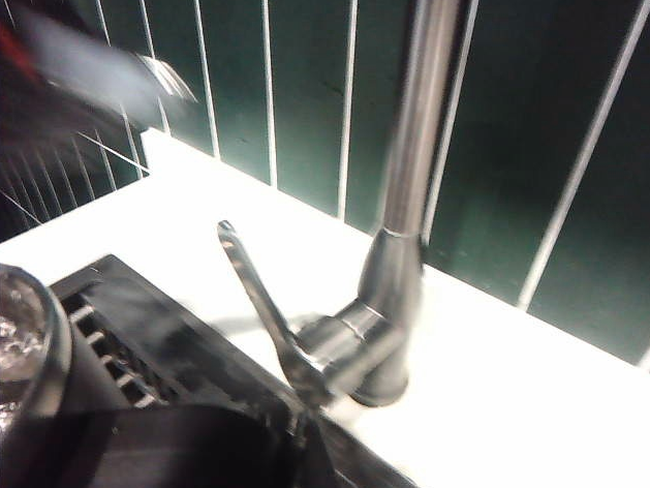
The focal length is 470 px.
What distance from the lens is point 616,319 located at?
0.926ft

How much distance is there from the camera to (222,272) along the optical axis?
0.427m

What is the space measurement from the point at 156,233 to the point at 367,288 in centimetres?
27.5

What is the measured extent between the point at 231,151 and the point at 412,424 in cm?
27.7

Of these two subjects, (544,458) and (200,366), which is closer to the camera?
(544,458)

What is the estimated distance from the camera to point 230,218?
1.542 ft

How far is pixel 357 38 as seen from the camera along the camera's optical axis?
0.295m

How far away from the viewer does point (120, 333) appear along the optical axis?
1.174 feet

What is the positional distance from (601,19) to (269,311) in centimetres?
21.4

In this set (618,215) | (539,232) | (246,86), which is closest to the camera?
(618,215)

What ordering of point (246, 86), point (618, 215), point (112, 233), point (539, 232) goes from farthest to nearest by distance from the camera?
point (112, 233) → point (246, 86) → point (539, 232) → point (618, 215)

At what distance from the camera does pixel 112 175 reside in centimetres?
60.9

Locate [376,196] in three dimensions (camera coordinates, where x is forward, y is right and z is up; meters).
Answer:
(0.348, 0.038, 0.035)

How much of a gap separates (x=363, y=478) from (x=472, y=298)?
0.142 meters

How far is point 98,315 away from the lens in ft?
1.215

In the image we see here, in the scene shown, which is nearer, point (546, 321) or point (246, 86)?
point (546, 321)

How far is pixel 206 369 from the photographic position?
1.100 ft

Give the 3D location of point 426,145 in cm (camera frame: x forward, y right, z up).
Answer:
(21.7, 4.7, 4.6)

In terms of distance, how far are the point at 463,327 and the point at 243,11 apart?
0.280 meters

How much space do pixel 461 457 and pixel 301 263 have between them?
0.671 feet

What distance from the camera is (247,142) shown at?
0.412 m

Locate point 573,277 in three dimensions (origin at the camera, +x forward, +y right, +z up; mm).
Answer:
(288, 153, -21)
